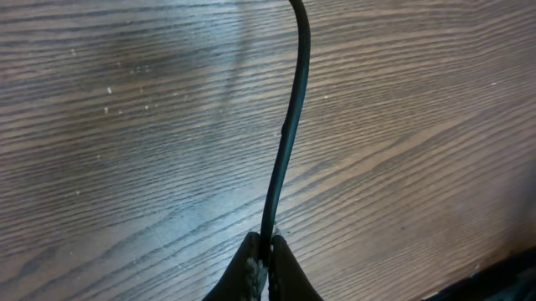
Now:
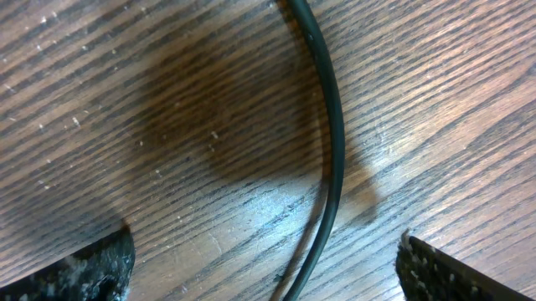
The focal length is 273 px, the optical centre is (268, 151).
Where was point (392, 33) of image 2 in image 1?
[353, 112]
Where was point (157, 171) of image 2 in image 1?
[243, 145]
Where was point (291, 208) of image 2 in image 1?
[293, 180]
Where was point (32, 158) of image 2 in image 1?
[191, 122]
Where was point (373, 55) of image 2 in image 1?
[344, 118]
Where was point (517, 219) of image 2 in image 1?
[387, 214]
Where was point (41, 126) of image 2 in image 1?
[204, 109]
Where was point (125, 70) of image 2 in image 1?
[251, 96]
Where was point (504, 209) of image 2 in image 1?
[383, 206]
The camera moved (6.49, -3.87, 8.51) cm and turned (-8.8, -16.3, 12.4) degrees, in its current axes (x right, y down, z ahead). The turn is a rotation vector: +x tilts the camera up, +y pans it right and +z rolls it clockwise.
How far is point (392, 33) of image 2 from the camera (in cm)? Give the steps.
Match in image 1: (353, 112)
Lens distortion: small
Corrected for the turn = (353, 112) rotated by (8.8, 16.3, -12.4) degrees = (437, 28)
Shift in x = 437 - 392 = 45 px
Pixels from centre = 437 - 268 = 169 px
Depth = (focal length · move right - pixels from centre · move ahead) / shift = (273 · 6.49 - 169 · 8.51) / 45 = (1771.77 - 1438.19) / 45 = 333.58 / 45 = 7.4 cm
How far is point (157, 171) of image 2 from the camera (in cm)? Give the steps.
Match in image 1: (243, 145)
Lens distortion: small
Corrected for the turn = (243, 145) rotated by (8.8, 16.3, -12.4) degrees = (316, 99)
Shift in x = 316 - 157 = 159 px
Pixels from centre = 316 - 268 = 48 px
Depth = (focal length · move right - pixels from centre · move ahead) / shift = (273 · 6.49 - 48 · 8.51) / 159 = (1771.77 - 408.48) / 159 = 1363.29 / 159 = 8.6 cm
